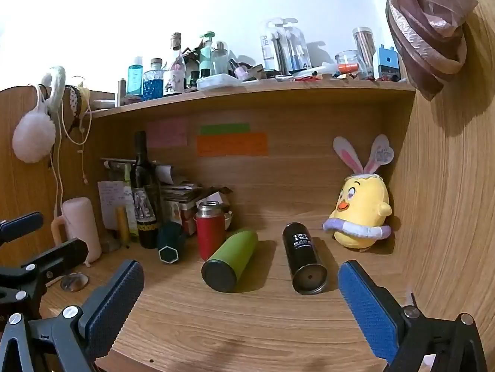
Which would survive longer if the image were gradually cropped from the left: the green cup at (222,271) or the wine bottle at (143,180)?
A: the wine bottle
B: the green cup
B
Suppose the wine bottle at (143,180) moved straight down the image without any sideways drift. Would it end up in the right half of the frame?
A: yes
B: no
B
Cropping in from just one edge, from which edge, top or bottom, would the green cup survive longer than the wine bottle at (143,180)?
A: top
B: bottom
A
